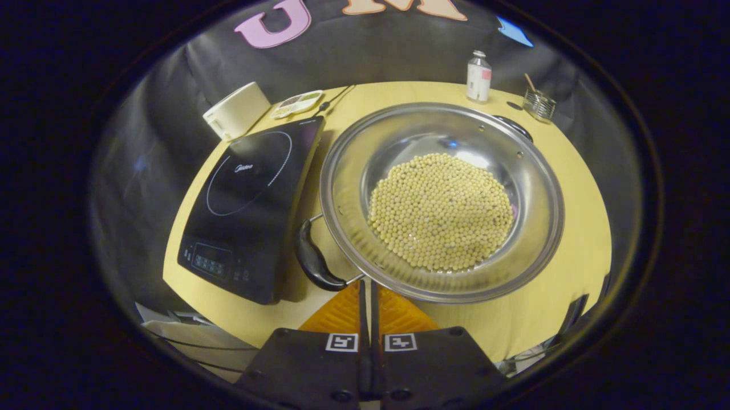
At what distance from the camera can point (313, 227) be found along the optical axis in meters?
0.246

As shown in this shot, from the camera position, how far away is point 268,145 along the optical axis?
0.281 meters

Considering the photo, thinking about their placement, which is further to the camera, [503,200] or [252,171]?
[252,171]

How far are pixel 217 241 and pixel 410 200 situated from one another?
281 millimetres

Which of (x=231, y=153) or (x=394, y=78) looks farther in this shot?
(x=394, y=78)

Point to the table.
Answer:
(570, 239)

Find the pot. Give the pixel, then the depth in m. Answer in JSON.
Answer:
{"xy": [442, 199], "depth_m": 0.223}

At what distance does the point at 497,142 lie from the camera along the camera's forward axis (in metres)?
0.197

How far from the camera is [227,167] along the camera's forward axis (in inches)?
10.96

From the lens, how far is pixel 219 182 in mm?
259

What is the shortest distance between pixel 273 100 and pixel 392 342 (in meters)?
0.806

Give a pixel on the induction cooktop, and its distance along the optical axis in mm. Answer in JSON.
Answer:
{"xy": [251, 199], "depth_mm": 224}

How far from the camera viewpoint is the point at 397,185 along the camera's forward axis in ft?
0.805

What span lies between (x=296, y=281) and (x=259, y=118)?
60.2cm

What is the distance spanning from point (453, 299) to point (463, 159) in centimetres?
22.8

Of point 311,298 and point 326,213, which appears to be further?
point 311,298

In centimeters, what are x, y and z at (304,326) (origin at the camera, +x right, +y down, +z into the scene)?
(-3.4, 7.4, 7.8)

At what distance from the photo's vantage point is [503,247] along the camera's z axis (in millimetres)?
166

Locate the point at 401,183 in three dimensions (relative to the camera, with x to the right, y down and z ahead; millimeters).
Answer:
(49, -40, 246)

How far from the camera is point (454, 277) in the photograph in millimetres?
160
